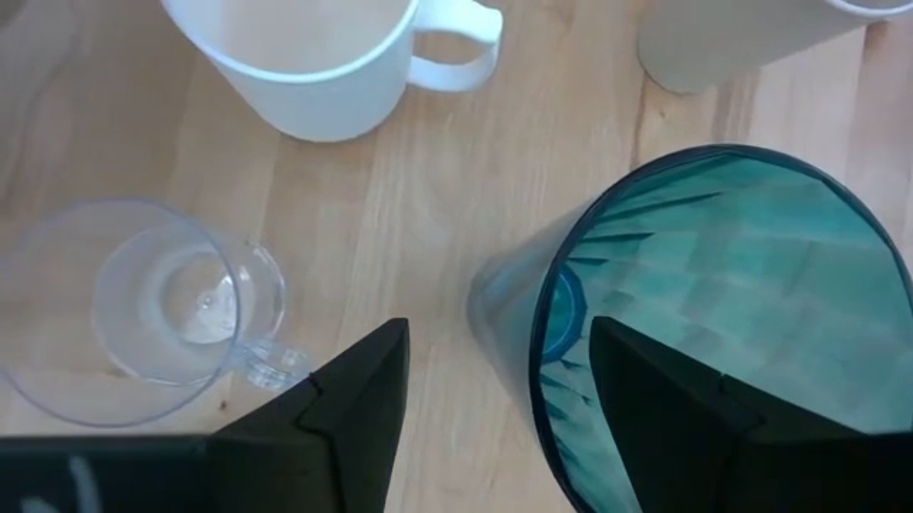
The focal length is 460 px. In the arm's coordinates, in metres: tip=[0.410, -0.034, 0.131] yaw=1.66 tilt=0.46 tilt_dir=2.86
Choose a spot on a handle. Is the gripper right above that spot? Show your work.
Handle: pixel (474, 71)
Going straight down, the gripper lands at: (436, 319)
Offset right in the picture ≈ 0.011 m
Offset up in the picture ≈ 0.107 m
Picture right, in the arm's axes = (cos(yaw), sin(yaw)) = (cos(1.66), sin(1.66)) = (-0.089, 0.996)
Picture up, in the arm's axes = (-sin(yaw), cos(yaw)) = (-0.996, -0.089)
Move = offset right × picture right + offset up × picture up = 0.011 × (-0.089, 0.996) + 0.107 × (-0.996, -0.089) = (-0.108, 0.001) m
Goal = tip + move = (0.410, -0.034) + (-0.108, 0.001) = (0.302, -0.033) m
Length of the move = √((-0.108)² + 0.001²) = 0.108 m
Lined up (within 0.02 m)? 0.108 ≥ 0.02, so no
